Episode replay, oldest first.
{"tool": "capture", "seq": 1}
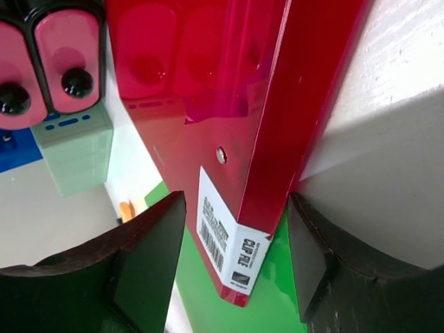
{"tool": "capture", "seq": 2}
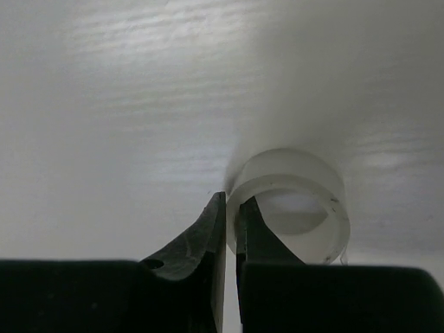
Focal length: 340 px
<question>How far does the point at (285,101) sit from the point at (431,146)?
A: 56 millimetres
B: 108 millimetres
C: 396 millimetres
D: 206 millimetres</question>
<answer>A: 56 millimetres</answer>
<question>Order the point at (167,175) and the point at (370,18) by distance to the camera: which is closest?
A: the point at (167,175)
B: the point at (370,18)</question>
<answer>B: the point at (370,18)</answer>
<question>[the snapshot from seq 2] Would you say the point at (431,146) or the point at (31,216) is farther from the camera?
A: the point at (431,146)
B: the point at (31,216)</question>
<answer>B: the point at (31,216)</answer>
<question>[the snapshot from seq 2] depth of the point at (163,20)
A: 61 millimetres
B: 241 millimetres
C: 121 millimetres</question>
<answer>C: 121 millimetres</answer>
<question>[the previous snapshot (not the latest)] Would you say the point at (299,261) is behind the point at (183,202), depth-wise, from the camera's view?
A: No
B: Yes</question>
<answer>A: No</answer>
